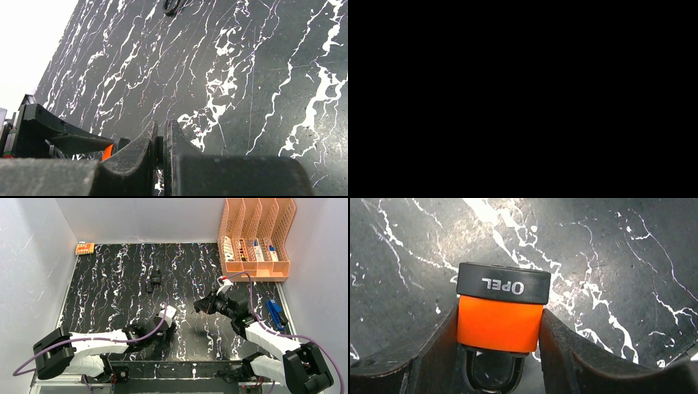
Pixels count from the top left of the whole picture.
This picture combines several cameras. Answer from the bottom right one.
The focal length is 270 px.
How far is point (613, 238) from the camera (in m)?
0.20
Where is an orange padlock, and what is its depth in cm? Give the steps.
Pixel: (498, 320)
Opposite edges: (458, 328), (537, 337)
Apparent size = √((537 − 458)² + (337 − 328)²) = 80 px
Real size ≈ 4.0 cm
Distance from the camera = focal length × real size ÷ apparent size = 270 × 4.0 ÷ 80 = 13.5 cm
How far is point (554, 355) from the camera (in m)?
0.10
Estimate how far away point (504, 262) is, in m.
0.19
